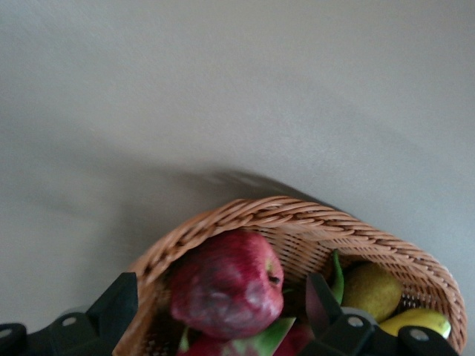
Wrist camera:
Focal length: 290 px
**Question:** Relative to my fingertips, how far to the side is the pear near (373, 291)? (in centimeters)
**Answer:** 13.0 centimeters right

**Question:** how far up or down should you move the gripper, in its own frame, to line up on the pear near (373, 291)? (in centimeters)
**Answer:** 4.4 centimeters down

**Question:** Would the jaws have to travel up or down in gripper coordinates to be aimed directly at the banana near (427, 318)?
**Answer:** down

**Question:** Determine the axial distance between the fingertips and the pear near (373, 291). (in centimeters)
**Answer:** 8.8 centimeters

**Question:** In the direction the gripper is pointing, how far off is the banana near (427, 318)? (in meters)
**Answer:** 0.084 meters

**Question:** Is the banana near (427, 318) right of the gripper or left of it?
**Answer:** right

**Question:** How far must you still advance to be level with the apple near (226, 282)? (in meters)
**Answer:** 0.017 meters

